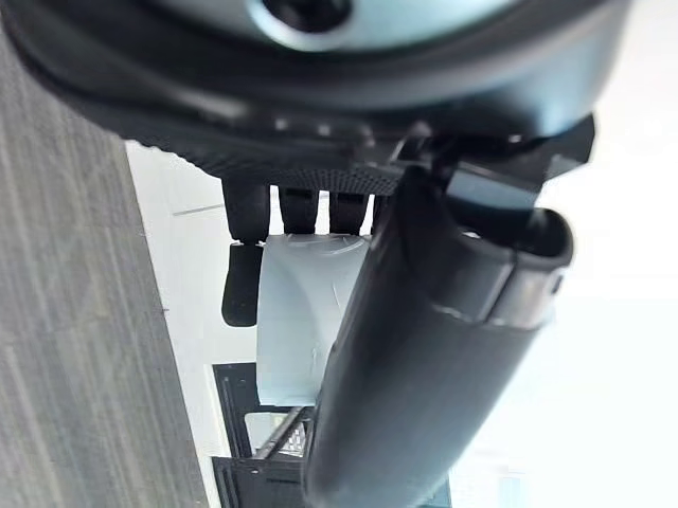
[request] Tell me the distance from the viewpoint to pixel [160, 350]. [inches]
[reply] I'd estimate 38.1 in.
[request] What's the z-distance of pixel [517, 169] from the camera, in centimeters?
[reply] Depth: 5.2 cm.
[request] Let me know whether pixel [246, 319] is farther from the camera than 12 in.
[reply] Nope
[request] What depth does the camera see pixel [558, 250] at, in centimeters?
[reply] 5.1 cm from the camera.
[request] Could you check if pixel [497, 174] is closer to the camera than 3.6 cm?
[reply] Nope
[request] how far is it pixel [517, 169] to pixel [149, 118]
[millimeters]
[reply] Estimated: 56 mm.
